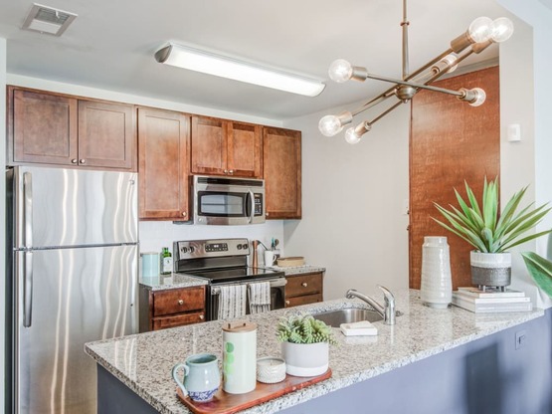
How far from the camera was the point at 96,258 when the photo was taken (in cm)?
280

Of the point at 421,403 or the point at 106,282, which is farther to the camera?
the point at 106,282

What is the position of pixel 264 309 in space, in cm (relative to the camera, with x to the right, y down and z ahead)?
(-10, 86, 363)

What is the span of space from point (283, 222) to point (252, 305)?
1.32 metres

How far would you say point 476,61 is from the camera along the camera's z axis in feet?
9.14

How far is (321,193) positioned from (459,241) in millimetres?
1814

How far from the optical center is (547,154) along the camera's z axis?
2.26 m

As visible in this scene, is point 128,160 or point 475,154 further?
point 128,160

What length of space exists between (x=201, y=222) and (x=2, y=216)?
147 centimetres

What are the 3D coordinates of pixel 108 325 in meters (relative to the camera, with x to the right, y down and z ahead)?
(-1.08, 0.77, 2.82)

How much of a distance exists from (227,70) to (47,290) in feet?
5.71

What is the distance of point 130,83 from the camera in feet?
10.9

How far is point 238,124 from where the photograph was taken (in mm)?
3972

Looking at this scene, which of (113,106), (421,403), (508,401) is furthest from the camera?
(113,106)

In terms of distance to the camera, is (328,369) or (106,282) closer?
(328,369)

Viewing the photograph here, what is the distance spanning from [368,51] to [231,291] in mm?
2017

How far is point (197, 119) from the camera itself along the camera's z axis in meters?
3.73

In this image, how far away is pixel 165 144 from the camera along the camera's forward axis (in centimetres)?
355

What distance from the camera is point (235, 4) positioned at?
211 centimetres

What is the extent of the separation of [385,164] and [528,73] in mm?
1459

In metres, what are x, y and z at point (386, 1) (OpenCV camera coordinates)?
(0.53, -0.98, 2.04)

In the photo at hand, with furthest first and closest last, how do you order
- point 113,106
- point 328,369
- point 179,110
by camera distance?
point 179,110 → point 113,106 → point 328,369

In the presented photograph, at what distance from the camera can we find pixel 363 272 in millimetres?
3758
